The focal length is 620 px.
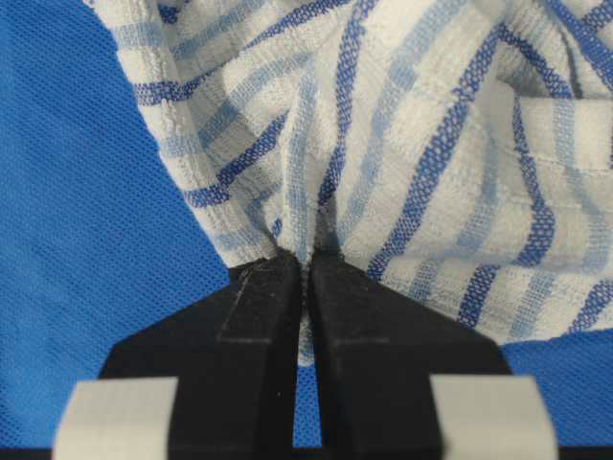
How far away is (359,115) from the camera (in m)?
0.155

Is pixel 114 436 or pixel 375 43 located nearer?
pixel 114 436

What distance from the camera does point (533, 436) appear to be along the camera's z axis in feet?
0.215

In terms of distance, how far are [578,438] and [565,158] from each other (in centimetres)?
7.1

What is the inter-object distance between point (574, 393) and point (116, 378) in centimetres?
12.6

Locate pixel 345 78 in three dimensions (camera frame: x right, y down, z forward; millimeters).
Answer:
(11, -40, 154)

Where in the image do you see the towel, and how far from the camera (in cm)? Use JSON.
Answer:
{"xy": [412, 144], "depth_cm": 15.3}

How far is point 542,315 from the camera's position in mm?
163

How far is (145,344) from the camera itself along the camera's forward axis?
0.270ft

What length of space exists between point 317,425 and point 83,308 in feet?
0.238

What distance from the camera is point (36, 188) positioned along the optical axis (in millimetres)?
166

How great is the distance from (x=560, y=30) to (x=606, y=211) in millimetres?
47

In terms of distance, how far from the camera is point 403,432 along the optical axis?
2.61 inches

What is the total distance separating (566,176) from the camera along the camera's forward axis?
15.9 centimetres

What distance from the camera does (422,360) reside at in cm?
7.8

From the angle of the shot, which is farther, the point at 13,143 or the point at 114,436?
the point at 13,143

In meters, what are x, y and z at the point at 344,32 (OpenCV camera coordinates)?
(0.010, -0.051, 0.152)
